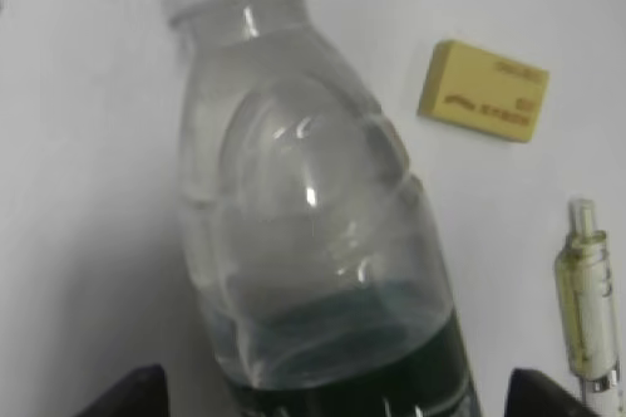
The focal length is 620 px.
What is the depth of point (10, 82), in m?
0.147
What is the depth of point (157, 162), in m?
0.159
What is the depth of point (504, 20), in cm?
17.4
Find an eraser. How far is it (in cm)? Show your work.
Pixel: (483, 91)
Endpoints: (427, 75), (541, 106)
Span in pixels = √((541 − 427)² + (106 − 75)²) = 118 px
Real span ≈ 3.2 cm
Depth = focal length × real span / span in pixels = 620 × 3.2 / 118 = 16.8 cm
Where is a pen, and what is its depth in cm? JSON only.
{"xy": [587, 309], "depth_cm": 19.1}
